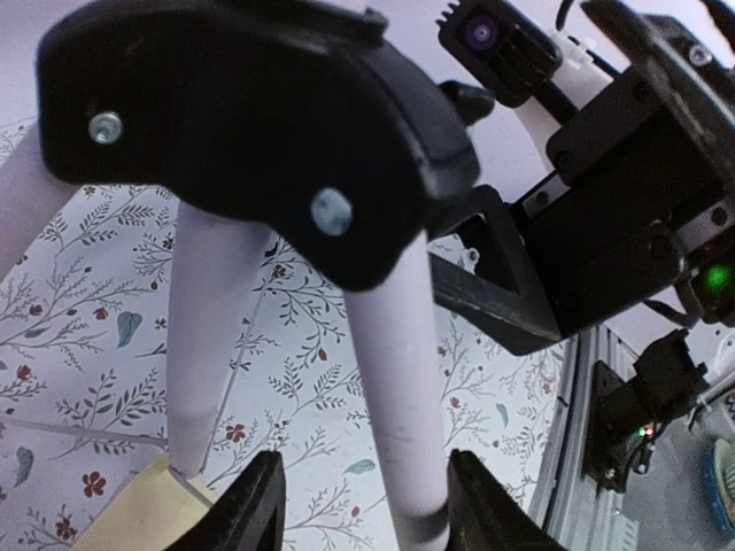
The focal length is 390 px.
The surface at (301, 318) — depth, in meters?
In this image, the depth of the surface at (301, 318) is roughly 0.337m.
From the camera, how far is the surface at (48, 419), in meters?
The distance from the camera to the surface at (48, 419) is 0.184m.
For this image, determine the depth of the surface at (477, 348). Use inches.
Seen from the camera, the surface at (477, 348) lies at a depth of 16.0in.
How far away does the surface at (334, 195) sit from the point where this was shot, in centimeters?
The depth of the surface at (334, 195) is 4.5cm.
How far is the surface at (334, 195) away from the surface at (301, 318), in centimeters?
Between the surface at (334, 195) and the surface at (301, 318), the distance is 30.0cm.
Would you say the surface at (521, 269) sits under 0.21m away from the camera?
yes
